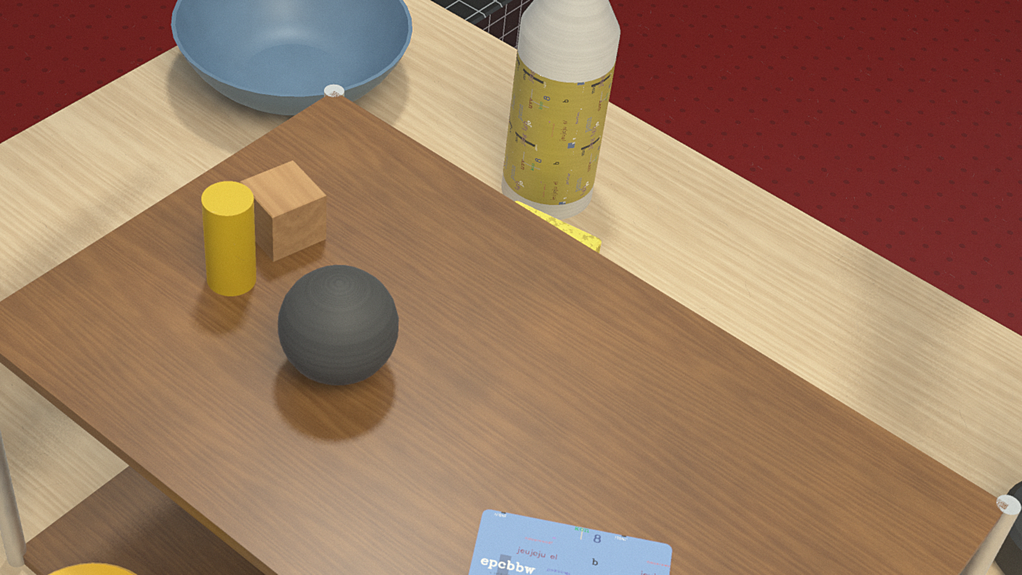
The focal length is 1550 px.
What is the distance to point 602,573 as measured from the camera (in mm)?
679

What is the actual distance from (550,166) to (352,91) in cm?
16.0

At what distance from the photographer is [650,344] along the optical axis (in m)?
0.779

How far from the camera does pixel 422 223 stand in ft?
2.709

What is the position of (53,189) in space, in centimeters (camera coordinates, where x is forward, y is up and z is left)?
(110.1, 7.0, 32.4)

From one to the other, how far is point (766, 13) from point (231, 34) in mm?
1774

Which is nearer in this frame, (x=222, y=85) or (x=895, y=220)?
(x=222, y=85)

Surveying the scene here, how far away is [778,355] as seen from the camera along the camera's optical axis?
105.3 cm

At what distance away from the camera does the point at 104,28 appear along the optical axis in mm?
2619

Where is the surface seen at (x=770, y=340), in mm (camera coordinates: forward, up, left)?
(1062, -36, -178)

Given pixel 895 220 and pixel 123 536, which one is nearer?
pixel 123 536

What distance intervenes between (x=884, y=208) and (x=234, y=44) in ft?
4.918

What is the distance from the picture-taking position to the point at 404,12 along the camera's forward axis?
1.200 meters

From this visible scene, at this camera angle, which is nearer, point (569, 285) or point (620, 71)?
point (569, 285)

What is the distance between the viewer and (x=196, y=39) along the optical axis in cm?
119.1

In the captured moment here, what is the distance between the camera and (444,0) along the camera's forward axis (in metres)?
2.318

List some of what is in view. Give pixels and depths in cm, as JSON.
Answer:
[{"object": "bowl", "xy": [291, 47], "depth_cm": 123.5}, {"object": "block", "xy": [287, 210], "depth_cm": 77.7}]

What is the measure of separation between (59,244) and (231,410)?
1.290ft
